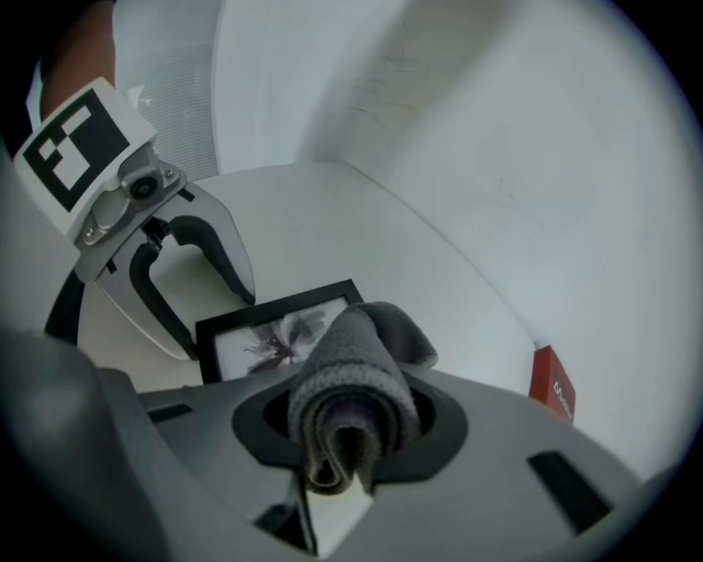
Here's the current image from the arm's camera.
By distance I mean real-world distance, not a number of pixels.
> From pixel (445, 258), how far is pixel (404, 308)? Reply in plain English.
Close to 150 mm.
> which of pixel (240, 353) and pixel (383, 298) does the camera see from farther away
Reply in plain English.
Pixel (383, 298), by depth.
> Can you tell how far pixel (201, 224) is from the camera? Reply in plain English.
101 mm from the camera.
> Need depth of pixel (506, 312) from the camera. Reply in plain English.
The depth is 241 mm.
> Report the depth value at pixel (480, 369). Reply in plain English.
166 mm or so.
